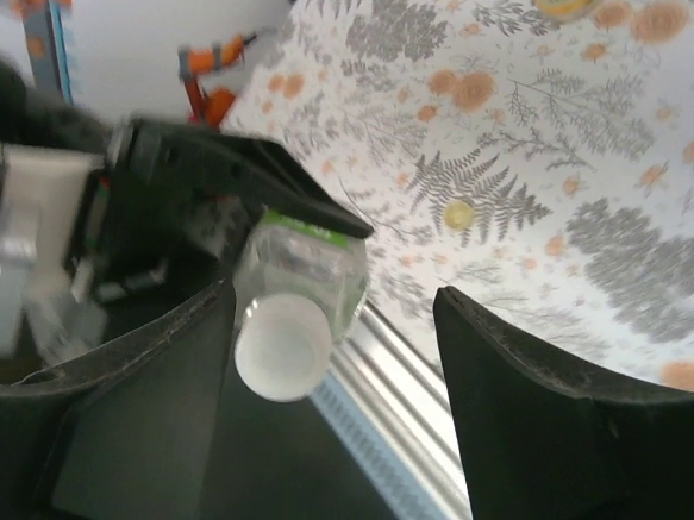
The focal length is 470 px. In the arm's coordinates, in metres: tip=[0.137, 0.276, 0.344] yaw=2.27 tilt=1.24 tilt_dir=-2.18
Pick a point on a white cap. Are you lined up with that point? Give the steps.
White cap: pixel (283, 359)
Where the gripper would land, going straight down: (567, 343)
Offset right in the picture ≈ -0.020 m
Offset up in the picture ≈ -0.021 m
Picture right, in the arm's axes = (cos(yaw), sin(yaw)) = (cos(2.27), sin(2.27)) = (-0.644, 0.765)
Picture up, in the arm's axes = (-sin(yaw), cos(yaw)) = (-0.765, -0.644)
Move = offset right * picture right + offset up * picture up = -0.020 * (-0.644, 0.765) + (-0.021) * (-0.765, -0.644) = (0.029, -0.002) m
Target = tip + move = (0.137, 0.276) + (0.029, -0.002) = (0.166, 0.274) m
Length of the move = sqrt(0.029^2 + (-0.002)^2) = 0.029 m
Lined up (within 0.02 m)? 0.029 >= 0.02, so no
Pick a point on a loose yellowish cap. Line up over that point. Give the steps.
Loose yellowish cap: pixel (458, 214)
Where the gripper would land, going straight down: (567, 343)
Offset right in the picture ≈ -0.088 m
Offset up in the picture ≈ 0.133 m
Picture right, in the arm's axes = (cos(yaw), sin(yaw)) = (cos(2.27), sin(2.27)) = (-0.644, 0.765)
Picture up, in the arm's axes = (-sin(yaw), cos(yaw)) = (-0.765, -0.644)
Move = offset right * picture right + offset up * picture up = -0.088 * (-0.644, 0.765) + 0.133 * (-0.765, -0.644) = (-0.045, -0.153) m
Target = tip + move = (0.137, 0.276) + (-0.045, -0.153) = (0.092, 0.123) m
Length of the move = sqrt((-0.045)^2 + (-0.153)^2) = 0.159 m
Lined up before moving (within 0.02 m)? 0.159 >= 0.02, so no
